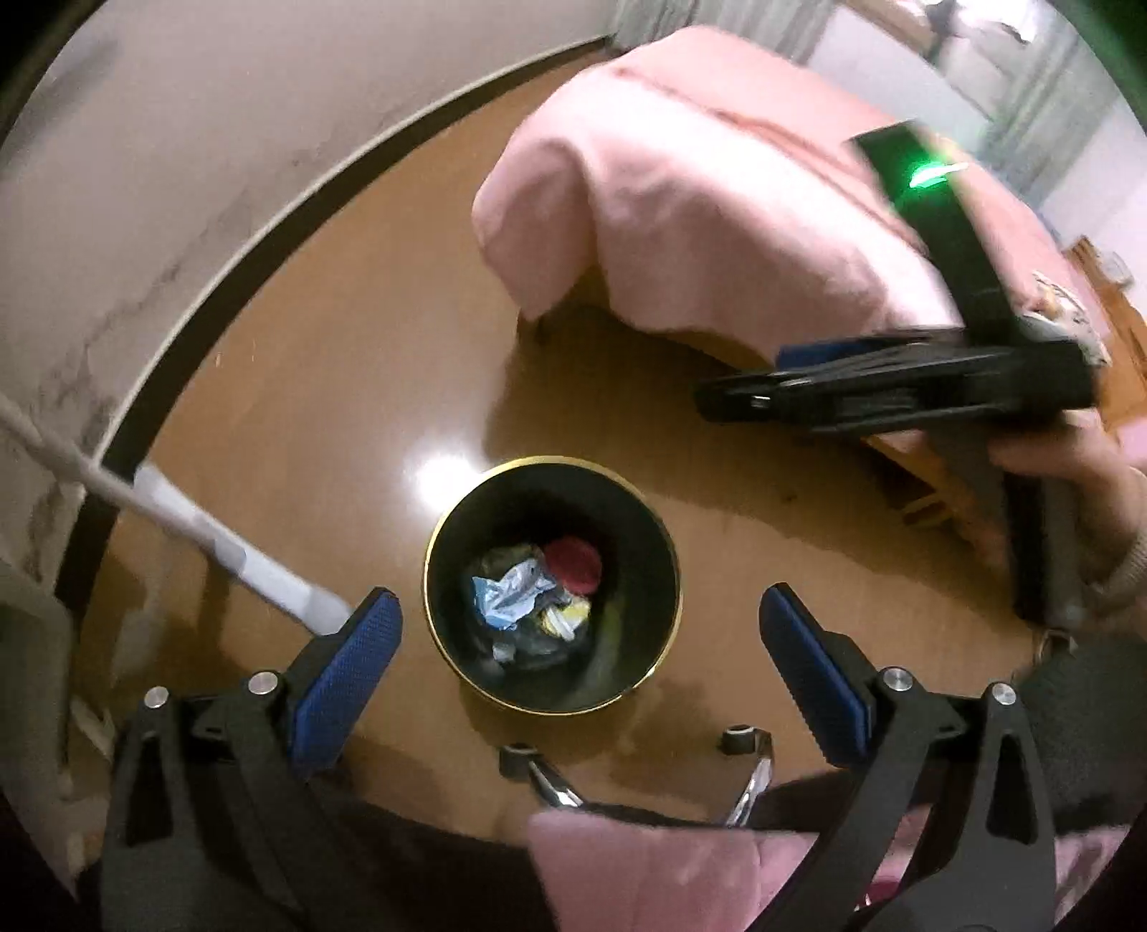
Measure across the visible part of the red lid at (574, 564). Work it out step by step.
Actual size ~ 8.3 cm
Edge pixels: (558, 538), (593, 594)
Apparent size = sqrt((593 - 558)**2 + (594 - 538)**2) = 66 px
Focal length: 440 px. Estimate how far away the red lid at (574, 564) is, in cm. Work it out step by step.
Depth = focal length * actual size / apparent size = 440 * 8.3 / 66 = 55.3 cm
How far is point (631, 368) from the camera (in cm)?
73.6
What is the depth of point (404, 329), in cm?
67.3
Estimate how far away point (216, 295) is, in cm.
54.0
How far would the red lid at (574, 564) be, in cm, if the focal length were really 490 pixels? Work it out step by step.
Depth = focal length * actual size / apparent size = 490 * 8.3 / 66 = 61.6 cm
